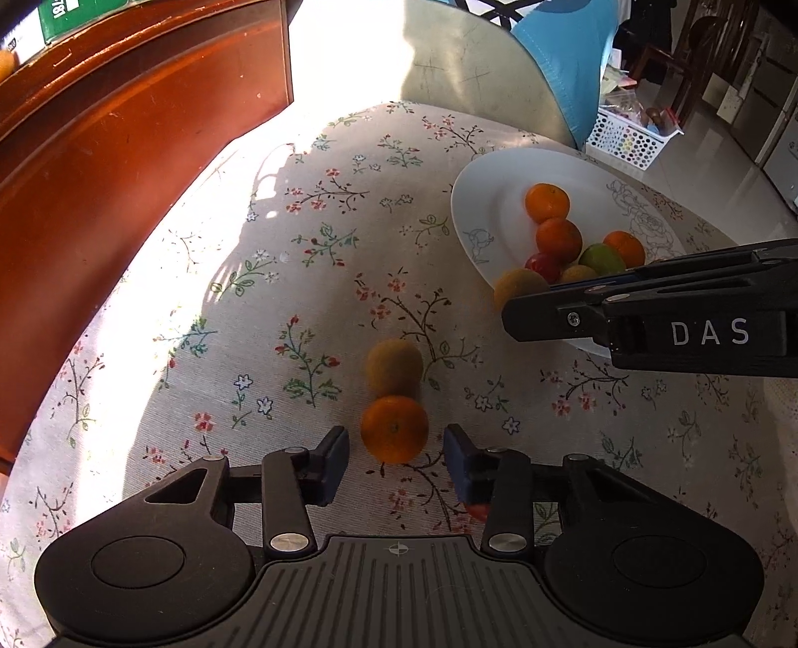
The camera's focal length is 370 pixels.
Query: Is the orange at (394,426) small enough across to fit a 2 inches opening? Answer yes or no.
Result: Yes.
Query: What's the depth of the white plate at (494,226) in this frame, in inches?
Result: Around 9.2 inches.
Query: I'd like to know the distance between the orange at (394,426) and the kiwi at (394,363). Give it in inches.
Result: Around 1.2 inches.
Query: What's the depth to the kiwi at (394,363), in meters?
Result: Around 0.167 meters.
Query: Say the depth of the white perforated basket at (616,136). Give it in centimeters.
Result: Around 91.6 centimeters.
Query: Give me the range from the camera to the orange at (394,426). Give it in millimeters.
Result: Around 151 millimeters.
